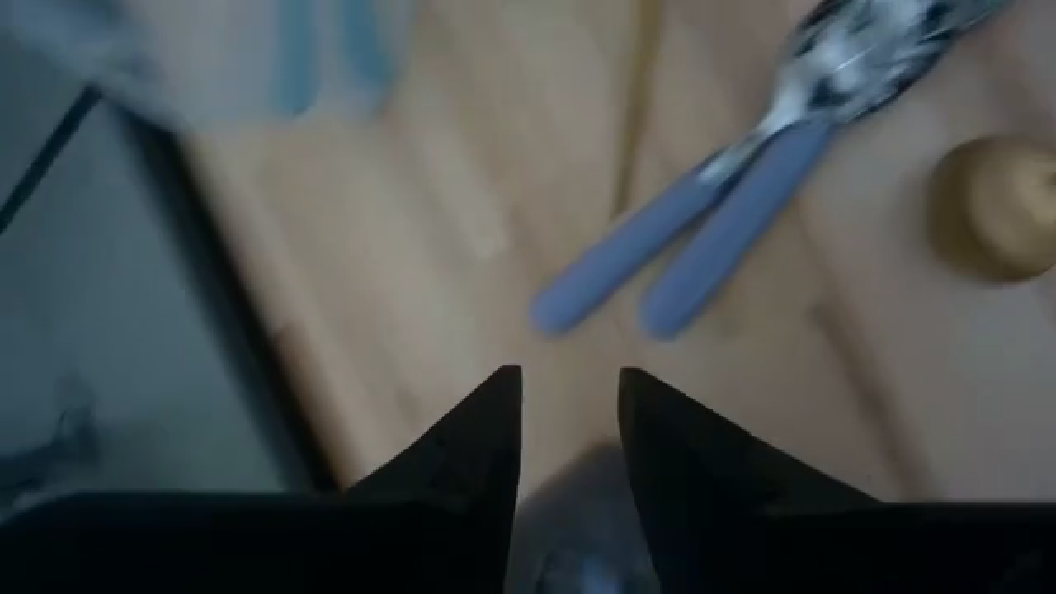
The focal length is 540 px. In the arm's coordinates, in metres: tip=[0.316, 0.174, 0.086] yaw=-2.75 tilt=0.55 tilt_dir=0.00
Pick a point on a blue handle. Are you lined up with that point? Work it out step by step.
Blue handle: pixel (702, 269)
Where the gripper would land: (689, 322)
Offset right in the picture ≈ 0.004 m
Offset up in the picture ≈ 0.019 m
Picture right, in the arm's axes = (cos(yaw), sin(yaw)) = (cos(-2.75), sin(-2.75)) = (-0.924, -0.382)
Picture up, in the arm's axes = (-sin(yaw), cos(yaw)) = (0.382, -0.924)
Move = offset right · picture right + offset up · picture up = 0.004 · (-0.924, -0.382) + 0.019 · (0.382, -0.924) = (0.004, -0.019) m
Goal = tip + move = (0.316, 0.174) + (0.004, -0.019) = (0.320, 0.155) m
Length of the move = √(0.004² + (-0.019)²) = 0.019 m
Lined up (within 0.02 m)? 0.019 < 0.02, so yes
